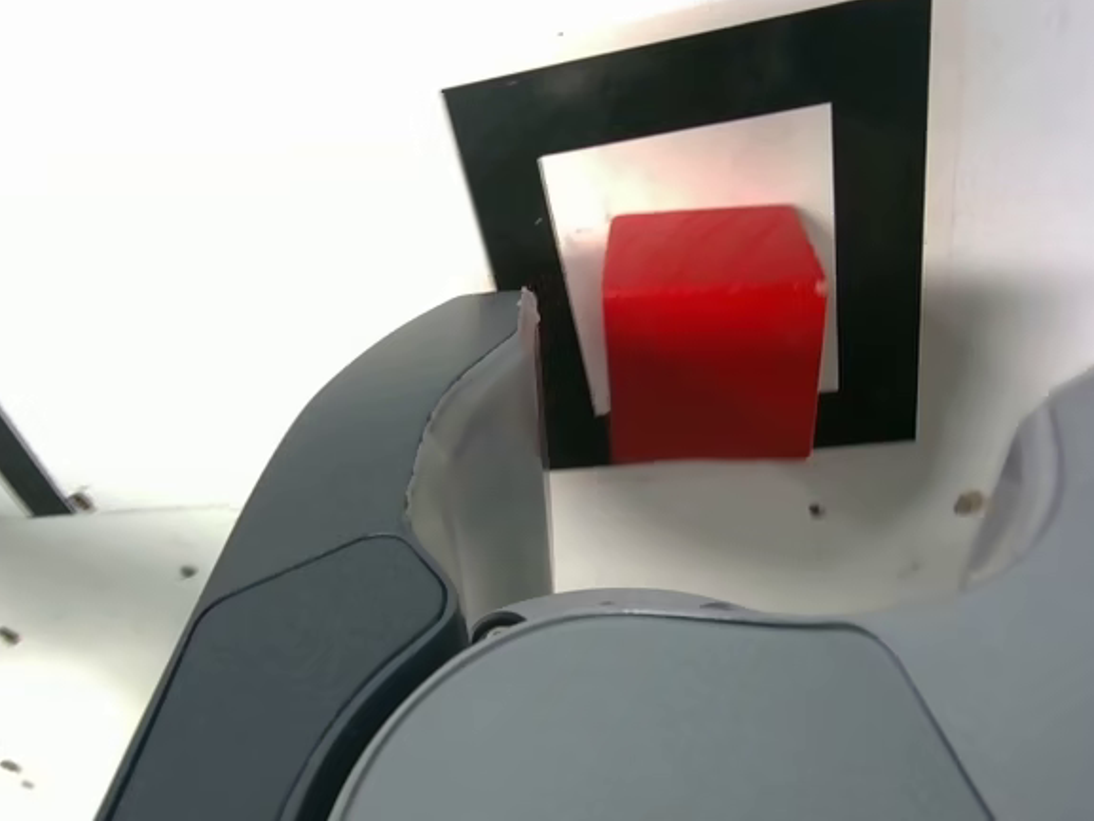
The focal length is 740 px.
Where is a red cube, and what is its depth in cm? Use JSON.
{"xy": [715, 294], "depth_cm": 13.1}
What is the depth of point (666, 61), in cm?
15.0
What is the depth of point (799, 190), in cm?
16.0
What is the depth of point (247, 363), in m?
0.208
